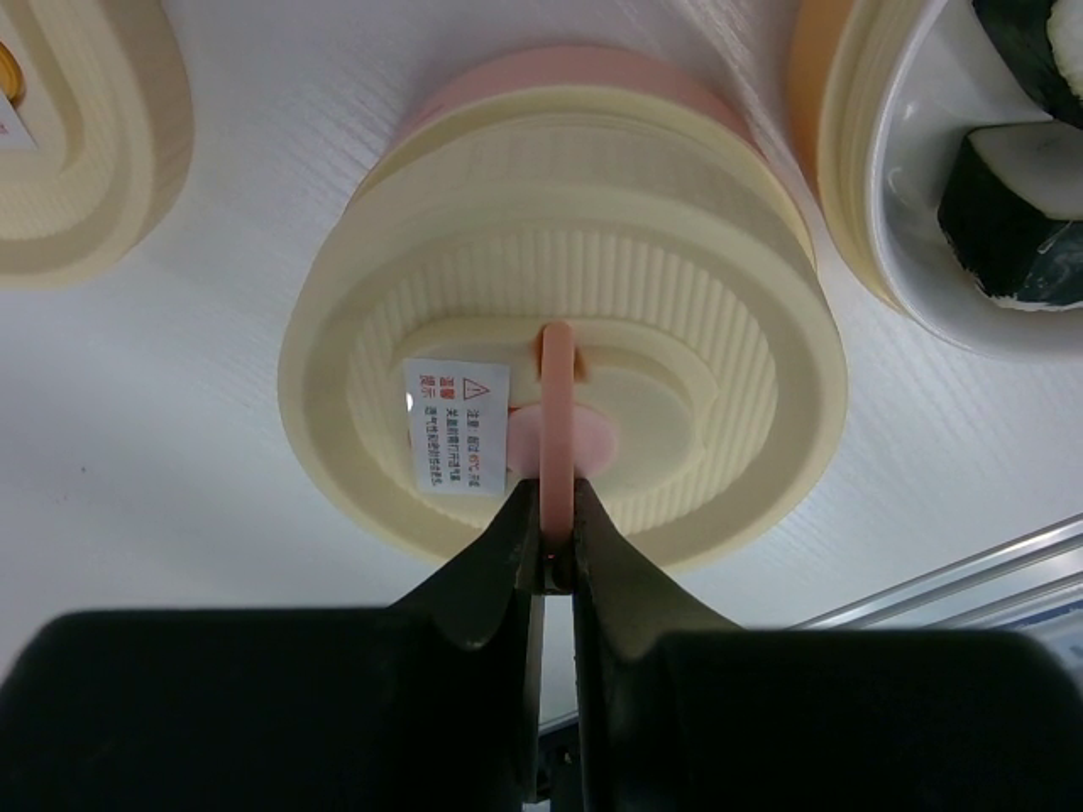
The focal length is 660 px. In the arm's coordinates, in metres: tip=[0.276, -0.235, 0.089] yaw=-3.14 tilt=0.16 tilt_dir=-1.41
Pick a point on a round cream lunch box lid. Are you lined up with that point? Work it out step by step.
Round cream lunch box lid: pixel (621, 229)
Where the gripper would land: (562, 311)
Error right in the picture ≈ 0.012 m
Error up in the picture ≈ 0.063 m
Picture right, in the arm's axes = (cos(yaw), sin(yaw)) = (cos(-3.14), sin(-3.14)) = (-1.000, -0.002)
Picture up, in the arm's axes = (-sin(yaw), cos(yaw)) = (0.002, -1.000)
Move = error right × picture right + error up × picture up = 0.012 × (-1.000, -0.002) + 0.063 × (0.002, -1.000) = (-0.012, -0.063) m
Goal = tip + move = (0.276, -0.235) + (-0.012, -0.063) = (0.264, -0.298) m
Length of the move = √((-0.012)² + (-0.063)²) = 0.064 m
Lined up (within 0.02 m)? 0.064 ≥ 0.02, so no
